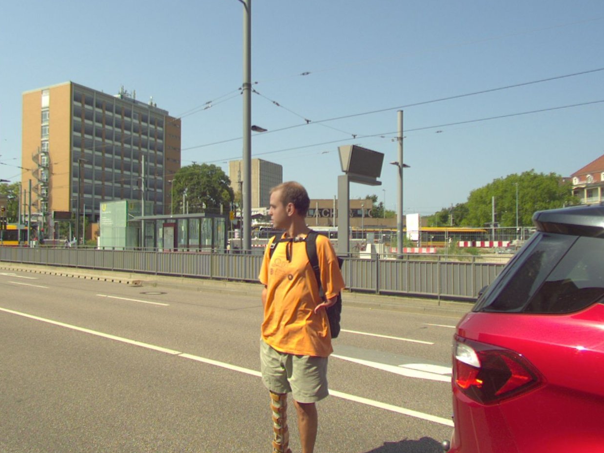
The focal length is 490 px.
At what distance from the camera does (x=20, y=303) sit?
1053cm

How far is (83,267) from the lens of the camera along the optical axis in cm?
1968

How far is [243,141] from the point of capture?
14.4 m

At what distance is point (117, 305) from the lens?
34.5 ft

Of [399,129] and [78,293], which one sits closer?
[78,293]

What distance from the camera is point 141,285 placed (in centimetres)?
1605

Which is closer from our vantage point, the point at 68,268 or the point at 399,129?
the point at 68,268

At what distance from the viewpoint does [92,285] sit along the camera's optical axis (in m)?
16.3

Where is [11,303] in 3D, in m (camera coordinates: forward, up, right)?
(10.51, -1.70, -6.63)

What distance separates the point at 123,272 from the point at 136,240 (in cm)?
2080

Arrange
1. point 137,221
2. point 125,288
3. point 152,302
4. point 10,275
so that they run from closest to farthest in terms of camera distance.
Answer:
point 152,302 → point 125,288 → point 10,275 → point 137,221

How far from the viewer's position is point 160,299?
12233 millimetres

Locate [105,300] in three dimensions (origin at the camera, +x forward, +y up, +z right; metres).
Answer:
(11.59, -1.77, -4.84)

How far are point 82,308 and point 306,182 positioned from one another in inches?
341

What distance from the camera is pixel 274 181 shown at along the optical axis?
268 cm

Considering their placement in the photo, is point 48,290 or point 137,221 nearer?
point 48,290

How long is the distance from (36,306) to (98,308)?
1354 millimetres

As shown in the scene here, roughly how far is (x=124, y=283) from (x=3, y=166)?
16.0 m

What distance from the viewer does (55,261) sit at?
69.3ft

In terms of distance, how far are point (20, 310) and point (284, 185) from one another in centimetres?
863

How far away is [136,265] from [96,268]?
9.72 ft

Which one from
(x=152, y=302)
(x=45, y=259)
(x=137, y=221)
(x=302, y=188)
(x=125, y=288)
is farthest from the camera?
(x=137, y=221)

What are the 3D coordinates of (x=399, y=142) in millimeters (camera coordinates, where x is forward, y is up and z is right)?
(22869, 3729, 4326)
